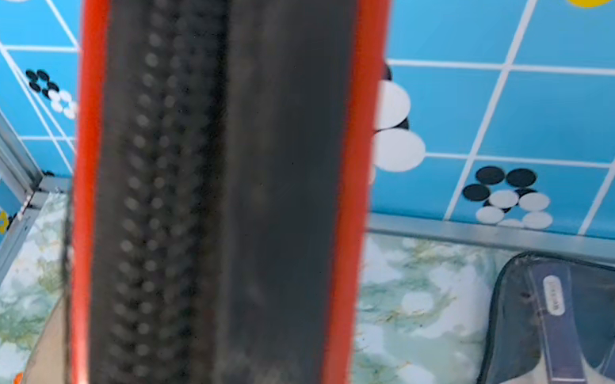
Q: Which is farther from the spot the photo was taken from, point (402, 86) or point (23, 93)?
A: point (23, 93)
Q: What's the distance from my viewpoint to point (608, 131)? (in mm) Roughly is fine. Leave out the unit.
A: 517
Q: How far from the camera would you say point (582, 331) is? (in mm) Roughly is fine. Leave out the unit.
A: 507
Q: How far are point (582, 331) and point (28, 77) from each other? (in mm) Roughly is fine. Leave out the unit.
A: 593
